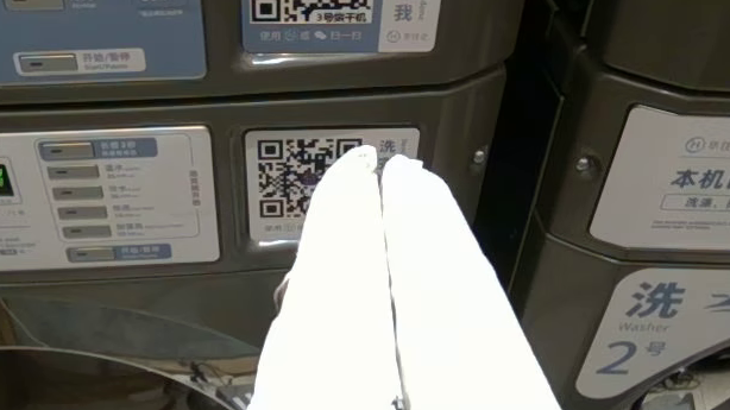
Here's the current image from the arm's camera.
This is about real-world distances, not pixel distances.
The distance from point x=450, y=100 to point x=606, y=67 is 9.8 cm.
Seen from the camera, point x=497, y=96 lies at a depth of 47.3 cm.
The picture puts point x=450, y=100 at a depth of 44.7 cm.
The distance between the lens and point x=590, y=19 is 46.2 cm.
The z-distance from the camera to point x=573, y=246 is 54.4 cm.
